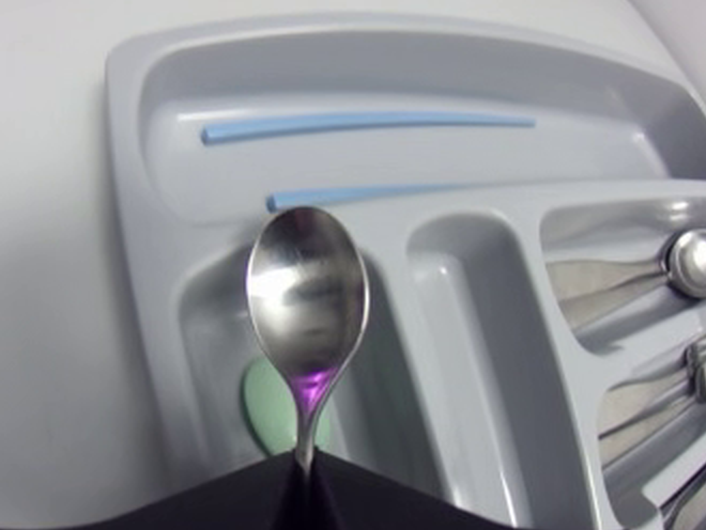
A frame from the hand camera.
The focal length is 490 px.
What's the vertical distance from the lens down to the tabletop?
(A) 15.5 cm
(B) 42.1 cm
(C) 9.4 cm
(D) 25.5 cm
A

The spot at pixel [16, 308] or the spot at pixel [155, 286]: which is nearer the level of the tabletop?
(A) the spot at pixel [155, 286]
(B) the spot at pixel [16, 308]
B

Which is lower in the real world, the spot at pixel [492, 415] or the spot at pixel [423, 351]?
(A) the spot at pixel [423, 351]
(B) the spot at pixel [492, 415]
B

